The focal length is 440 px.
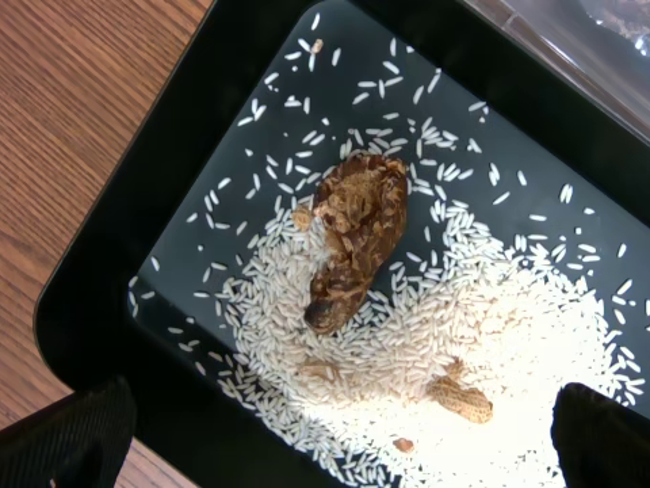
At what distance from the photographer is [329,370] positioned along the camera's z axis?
0.19m

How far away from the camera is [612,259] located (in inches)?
6.36

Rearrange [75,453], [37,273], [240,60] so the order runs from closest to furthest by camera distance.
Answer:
[75,453] < [240,60] < [37,273]

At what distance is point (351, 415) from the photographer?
0.19 meters

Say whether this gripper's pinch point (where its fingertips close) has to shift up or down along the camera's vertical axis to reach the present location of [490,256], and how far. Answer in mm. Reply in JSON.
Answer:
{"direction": "up", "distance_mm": 29}

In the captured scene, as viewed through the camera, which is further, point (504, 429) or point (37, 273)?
point (37, 273)

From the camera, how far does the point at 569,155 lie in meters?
0.15

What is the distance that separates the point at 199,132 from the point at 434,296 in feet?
0.36

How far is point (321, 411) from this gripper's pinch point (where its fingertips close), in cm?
10.5

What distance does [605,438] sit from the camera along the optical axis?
7.5 cm

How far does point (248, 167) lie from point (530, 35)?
113 mm

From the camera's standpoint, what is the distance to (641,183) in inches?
5.48

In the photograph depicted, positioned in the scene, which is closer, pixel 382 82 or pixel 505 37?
pixel 505 37

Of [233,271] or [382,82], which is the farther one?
[233,271]

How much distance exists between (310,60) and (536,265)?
4.65 inches

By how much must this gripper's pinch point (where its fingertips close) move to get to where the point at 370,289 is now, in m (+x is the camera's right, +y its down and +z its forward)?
(0.015, -0.016, 0.085)

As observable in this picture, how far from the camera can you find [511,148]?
162mm

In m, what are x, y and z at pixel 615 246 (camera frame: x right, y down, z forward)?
(0.110, 0.001, 0.161)

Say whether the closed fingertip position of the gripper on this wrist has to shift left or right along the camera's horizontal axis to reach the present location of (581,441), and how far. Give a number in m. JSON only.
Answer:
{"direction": "right", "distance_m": 0.046}

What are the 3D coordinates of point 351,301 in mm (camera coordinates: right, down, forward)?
(9, 20, 155)

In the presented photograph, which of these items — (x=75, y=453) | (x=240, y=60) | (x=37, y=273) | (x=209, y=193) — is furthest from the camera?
(x=37, y=273)

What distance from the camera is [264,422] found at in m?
0.20

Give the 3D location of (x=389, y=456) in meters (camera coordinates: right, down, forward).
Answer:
(0.028, 0.093, 0.191)

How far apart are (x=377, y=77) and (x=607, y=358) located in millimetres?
142

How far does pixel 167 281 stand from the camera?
197mm

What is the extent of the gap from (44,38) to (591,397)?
0.766 feet

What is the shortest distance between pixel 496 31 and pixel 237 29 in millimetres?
81
